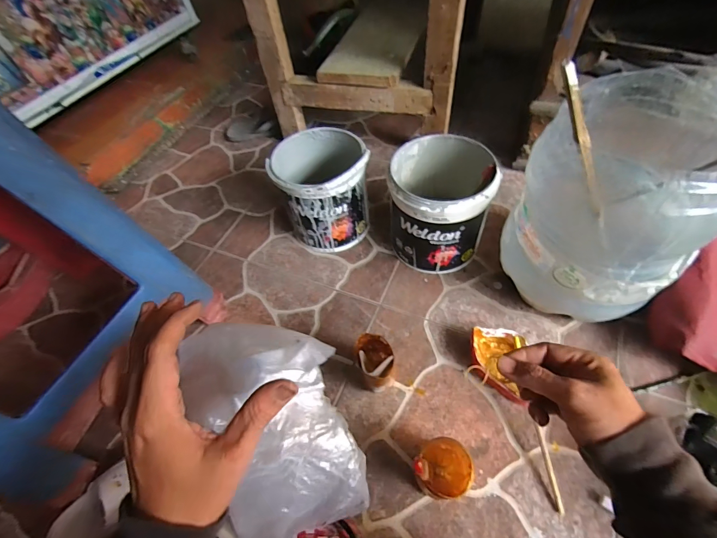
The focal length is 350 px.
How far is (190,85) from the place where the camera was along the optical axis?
1.18 metres

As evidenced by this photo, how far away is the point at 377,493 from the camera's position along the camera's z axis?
48.8 cm

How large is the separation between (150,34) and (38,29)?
302 mm

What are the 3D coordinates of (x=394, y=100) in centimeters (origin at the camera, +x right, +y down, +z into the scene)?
(8.4, -39.5, 81.0)

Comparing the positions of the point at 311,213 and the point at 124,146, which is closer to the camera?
the point at 311,213

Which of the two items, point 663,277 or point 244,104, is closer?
point 663,277

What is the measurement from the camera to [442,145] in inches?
25.83

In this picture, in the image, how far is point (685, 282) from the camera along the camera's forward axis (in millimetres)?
531

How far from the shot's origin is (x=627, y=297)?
0.48 metres

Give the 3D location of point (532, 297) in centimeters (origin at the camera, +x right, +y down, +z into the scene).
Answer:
(29.2, 4.7, 58.1)

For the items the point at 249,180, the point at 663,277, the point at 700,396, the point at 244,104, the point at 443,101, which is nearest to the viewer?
the point at 663,277

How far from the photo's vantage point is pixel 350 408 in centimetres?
55.6

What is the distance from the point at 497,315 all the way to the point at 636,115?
0.37m

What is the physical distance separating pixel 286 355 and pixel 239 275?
0.49 meters

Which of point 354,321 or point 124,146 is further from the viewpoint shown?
point 124,146

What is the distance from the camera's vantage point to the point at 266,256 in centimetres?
76.2

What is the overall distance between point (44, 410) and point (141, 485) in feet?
1.17

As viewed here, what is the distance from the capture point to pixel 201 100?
117.2 cm

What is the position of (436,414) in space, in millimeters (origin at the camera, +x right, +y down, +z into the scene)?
(121, 227, 539)

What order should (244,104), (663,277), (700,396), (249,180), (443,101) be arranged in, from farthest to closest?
1. (244,104)
2. (249,180)
3. (443,101)
4. (700,396)
5. (663,277)

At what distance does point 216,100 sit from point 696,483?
1416mm

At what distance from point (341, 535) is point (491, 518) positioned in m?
0.23

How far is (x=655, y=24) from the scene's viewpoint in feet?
3.31
